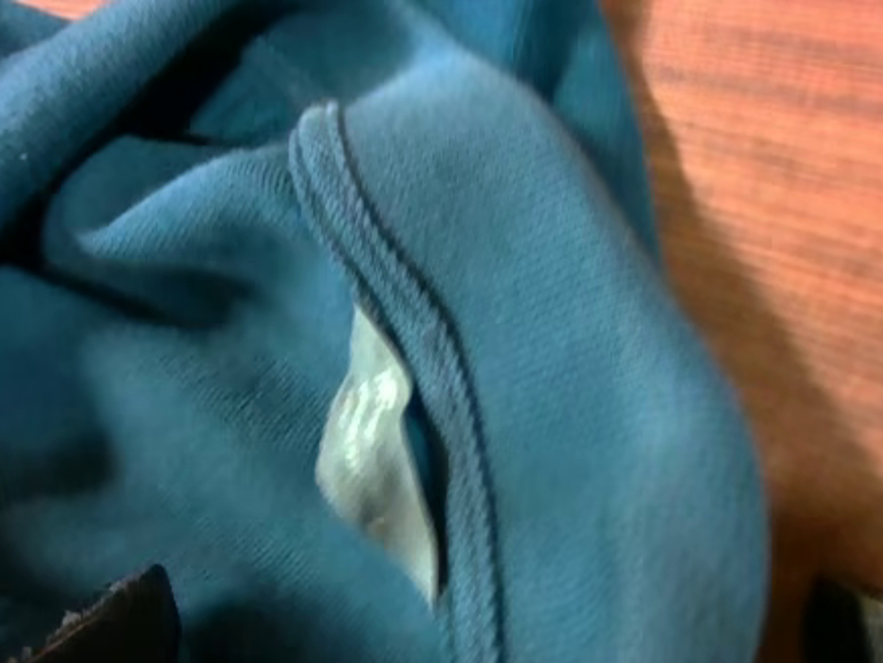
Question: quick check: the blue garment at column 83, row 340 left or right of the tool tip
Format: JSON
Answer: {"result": "left"}

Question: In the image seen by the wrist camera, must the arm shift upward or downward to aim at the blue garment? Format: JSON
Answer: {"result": "up"}

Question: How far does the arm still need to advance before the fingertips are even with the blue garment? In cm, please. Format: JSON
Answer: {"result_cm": 5.5}

